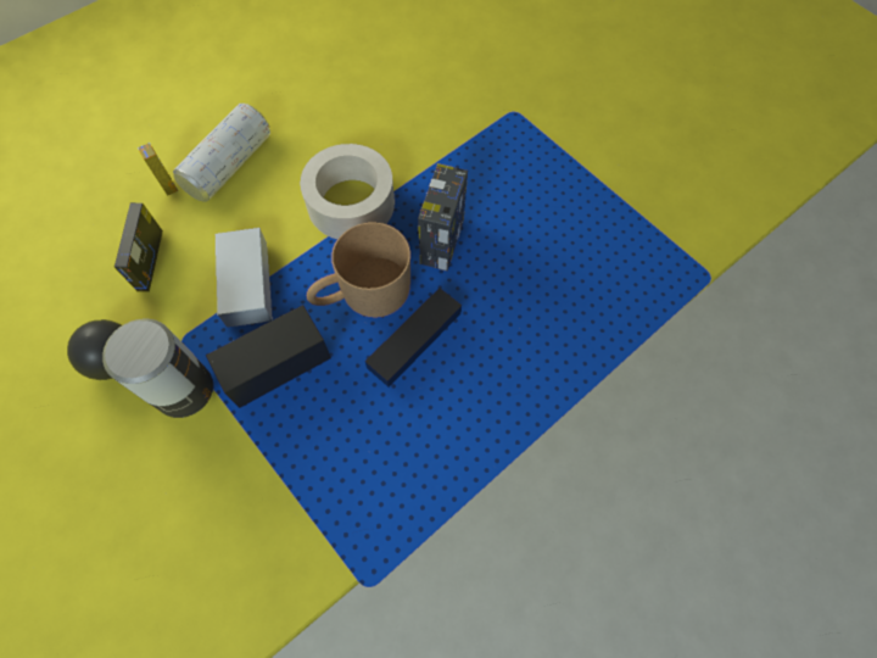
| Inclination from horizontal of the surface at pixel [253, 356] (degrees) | 0 |
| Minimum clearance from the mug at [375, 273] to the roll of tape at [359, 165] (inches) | 1.1 |
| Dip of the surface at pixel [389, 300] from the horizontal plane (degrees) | 88 |
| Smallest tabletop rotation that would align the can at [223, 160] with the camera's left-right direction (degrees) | 59 |
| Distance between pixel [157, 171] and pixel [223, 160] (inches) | 3.1 |
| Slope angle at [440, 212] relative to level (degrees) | 0 |
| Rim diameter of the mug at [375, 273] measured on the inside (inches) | 3.3 |
